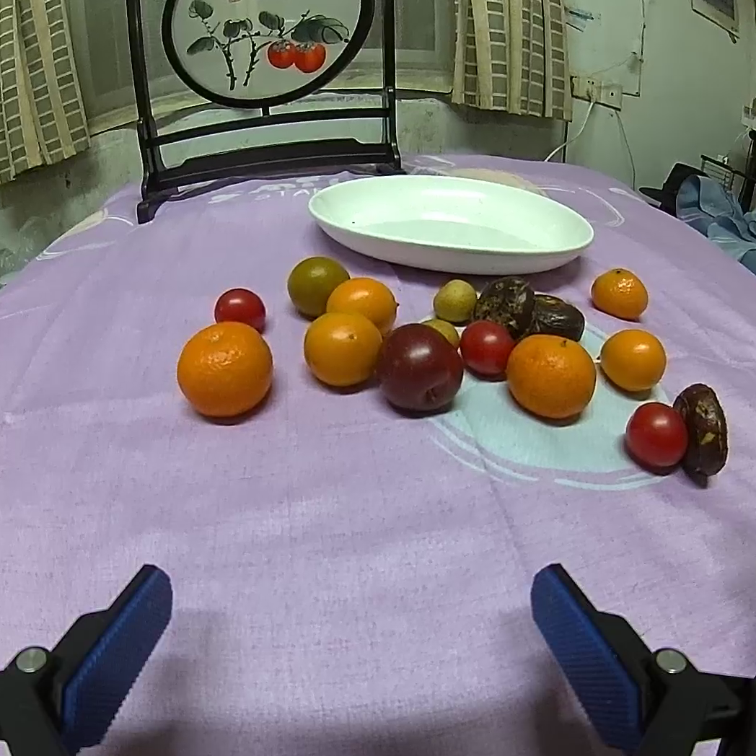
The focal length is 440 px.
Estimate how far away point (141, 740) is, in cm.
10.0
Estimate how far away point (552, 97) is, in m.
0.781
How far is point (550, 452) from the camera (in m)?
0.179
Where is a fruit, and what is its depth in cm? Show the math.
Pixel: (418, 358)
Edges: (409, 414), (432, 326)
Apparent size = √((432 - 409)² + (414 - 326)²) = 91 px
Real size ≈ 4.0 cm
Distance = focal length · real size / apparent size = 440 · 4.0 / 91 = 19.3 cm
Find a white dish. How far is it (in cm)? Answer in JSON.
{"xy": [451, 225], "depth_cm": 38.3}
